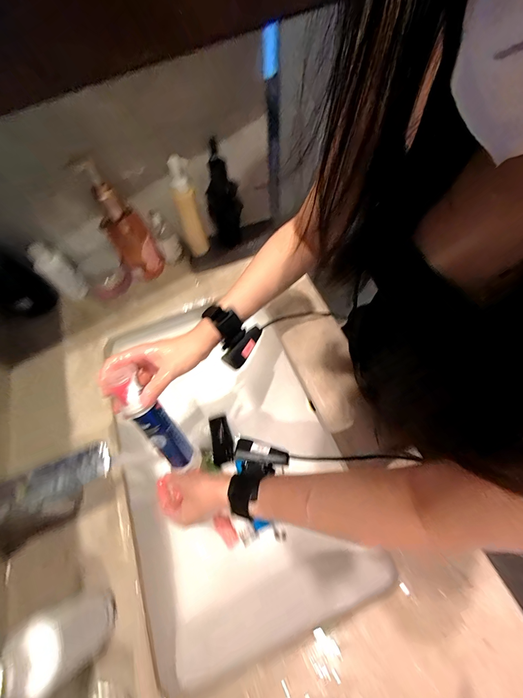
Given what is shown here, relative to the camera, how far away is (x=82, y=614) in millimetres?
308

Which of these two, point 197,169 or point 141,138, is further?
point 197,169

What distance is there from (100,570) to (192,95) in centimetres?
66.9

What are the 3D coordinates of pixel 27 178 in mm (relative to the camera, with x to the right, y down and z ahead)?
(-401, -292, 479)

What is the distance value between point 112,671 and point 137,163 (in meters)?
0.709

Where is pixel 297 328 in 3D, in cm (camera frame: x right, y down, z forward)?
(6.6, -3.7, 51.6)

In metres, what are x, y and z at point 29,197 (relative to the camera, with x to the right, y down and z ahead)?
(-0.430, -0.280, 0.518)

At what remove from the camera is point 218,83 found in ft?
1.353

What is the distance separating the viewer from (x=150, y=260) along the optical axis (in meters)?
0.555

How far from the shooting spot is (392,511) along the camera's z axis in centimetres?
24.2

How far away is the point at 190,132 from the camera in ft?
1.488

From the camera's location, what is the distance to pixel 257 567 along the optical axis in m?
0.492

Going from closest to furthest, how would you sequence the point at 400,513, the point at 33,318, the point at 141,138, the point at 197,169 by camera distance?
the point at 400,513, the point at 141,138, the point at 197,169, the point at 33,318

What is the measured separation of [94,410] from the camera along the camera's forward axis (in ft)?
1.445

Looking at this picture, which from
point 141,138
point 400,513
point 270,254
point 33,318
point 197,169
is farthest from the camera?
point 33,318

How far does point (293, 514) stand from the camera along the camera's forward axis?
27.5cm

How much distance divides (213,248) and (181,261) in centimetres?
7.7

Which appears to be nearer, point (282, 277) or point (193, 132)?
point (282, 277)

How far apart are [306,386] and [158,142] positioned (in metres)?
0.467

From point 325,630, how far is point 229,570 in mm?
198

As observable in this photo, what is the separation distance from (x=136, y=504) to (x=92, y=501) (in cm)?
10.8

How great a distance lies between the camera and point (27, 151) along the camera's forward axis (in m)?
0.429

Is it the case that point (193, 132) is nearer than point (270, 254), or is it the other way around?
point (270, 254)
